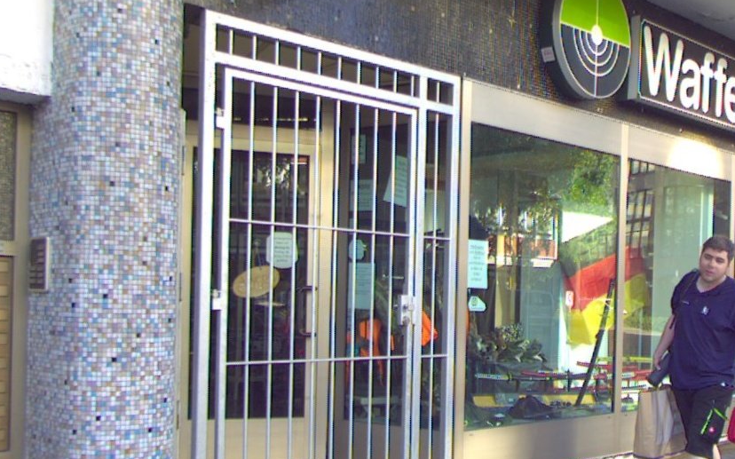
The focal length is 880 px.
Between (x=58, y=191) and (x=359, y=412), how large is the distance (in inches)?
103

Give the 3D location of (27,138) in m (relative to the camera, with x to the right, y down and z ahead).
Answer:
(-1.63, -0.41, 4.41)

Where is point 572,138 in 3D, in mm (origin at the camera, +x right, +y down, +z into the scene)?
(1450, -611, 6173)

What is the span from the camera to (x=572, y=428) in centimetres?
617

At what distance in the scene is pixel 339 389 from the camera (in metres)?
5.90

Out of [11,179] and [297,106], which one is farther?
[297,106]

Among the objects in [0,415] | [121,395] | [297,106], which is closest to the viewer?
[121,395]

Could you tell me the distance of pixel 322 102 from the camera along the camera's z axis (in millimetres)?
5981

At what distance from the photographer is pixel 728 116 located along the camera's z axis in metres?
7.36

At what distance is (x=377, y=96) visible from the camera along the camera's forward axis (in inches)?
199

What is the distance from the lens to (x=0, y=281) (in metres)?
4.29

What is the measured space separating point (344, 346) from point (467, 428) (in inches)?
40.2

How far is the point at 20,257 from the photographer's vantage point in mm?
4333

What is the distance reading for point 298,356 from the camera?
470 cm

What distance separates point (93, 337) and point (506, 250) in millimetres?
4784

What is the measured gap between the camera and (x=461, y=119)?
5.52 meters

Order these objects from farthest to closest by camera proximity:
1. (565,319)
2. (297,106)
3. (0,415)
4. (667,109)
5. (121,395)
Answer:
(565,319), (667,109), (297,106), (0,415), (121,395)

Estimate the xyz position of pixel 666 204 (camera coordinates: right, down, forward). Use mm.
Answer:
(2810, -221, 8156)

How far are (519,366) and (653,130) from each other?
6.85ft

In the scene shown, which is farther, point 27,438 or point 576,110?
point 576,110

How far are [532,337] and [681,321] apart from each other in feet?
7.72

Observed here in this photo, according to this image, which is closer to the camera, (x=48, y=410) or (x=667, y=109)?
(x=48, y=410)

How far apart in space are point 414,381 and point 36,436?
2064mm
